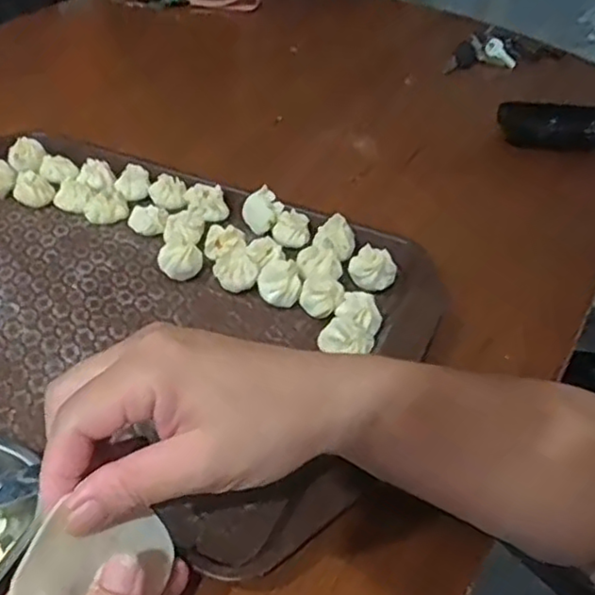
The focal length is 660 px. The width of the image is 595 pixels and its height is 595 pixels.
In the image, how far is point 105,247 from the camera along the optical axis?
0.49 m

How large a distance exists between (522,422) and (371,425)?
0.08 metres

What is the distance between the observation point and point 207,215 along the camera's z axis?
52.5 cm

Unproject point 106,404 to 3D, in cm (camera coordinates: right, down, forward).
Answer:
(-7.0, 3.9, 23.4)

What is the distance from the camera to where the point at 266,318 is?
0.45 m

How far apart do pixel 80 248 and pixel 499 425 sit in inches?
13.21

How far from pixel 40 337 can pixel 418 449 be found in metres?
0.26

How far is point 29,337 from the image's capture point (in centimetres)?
41.8

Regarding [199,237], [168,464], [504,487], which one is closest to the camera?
[168,464]

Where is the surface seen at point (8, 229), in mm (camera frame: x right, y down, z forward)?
(-225, -52, 508)

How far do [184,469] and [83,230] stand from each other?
0.32 metres

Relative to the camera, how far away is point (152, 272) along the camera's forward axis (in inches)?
18.71

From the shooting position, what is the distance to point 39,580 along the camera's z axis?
0.729 feet

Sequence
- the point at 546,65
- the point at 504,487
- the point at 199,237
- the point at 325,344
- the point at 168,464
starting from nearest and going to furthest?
the point at 168,464, the point at 504,487, the point at 325,344, the point at 199,237, the point at 546,65

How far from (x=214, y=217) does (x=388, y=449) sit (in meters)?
0.29

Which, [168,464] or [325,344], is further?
[325,344]

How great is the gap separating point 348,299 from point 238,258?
0.271 feet

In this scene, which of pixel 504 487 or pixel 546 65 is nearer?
pixel 504 487

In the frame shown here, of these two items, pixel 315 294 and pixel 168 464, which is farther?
pixel 315 294

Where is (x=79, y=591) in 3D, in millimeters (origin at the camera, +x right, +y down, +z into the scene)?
(-83, 112, 236)

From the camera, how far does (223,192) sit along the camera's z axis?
53.5 cm

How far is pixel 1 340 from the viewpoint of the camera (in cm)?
41.4

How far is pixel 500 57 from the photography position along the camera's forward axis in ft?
2.82
